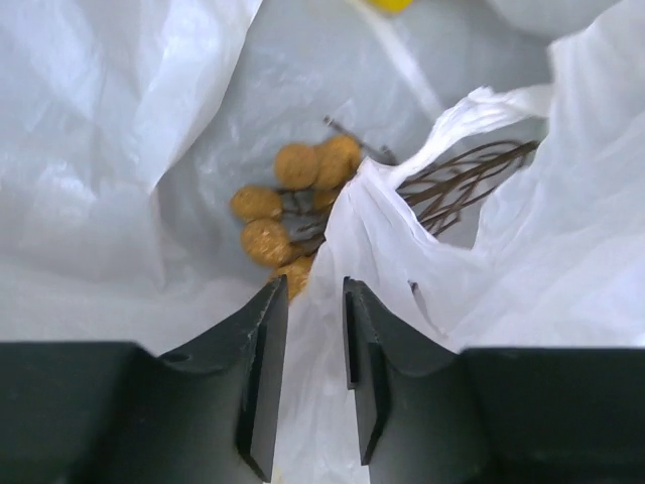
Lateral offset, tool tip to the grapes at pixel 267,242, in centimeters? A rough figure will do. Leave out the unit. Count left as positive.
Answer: +3
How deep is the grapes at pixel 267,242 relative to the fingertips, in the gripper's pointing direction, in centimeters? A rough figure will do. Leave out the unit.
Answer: 5
